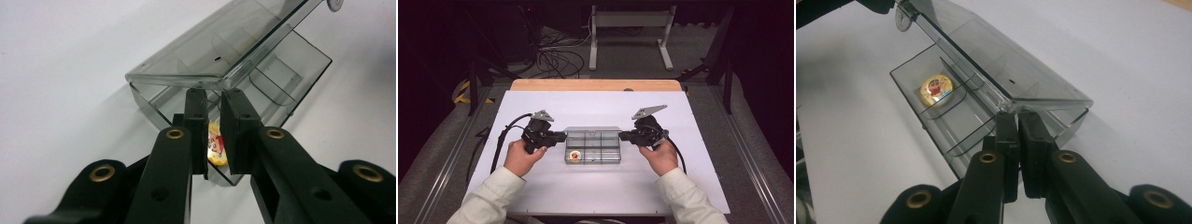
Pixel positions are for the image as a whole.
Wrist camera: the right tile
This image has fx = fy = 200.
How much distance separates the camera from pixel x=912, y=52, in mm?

314 mm

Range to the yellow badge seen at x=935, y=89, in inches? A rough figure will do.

10 in

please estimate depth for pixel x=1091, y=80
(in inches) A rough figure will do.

9 in

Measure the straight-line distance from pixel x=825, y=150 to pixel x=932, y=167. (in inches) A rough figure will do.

6 in

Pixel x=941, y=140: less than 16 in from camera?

Yes

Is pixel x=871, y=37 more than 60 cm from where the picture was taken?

No

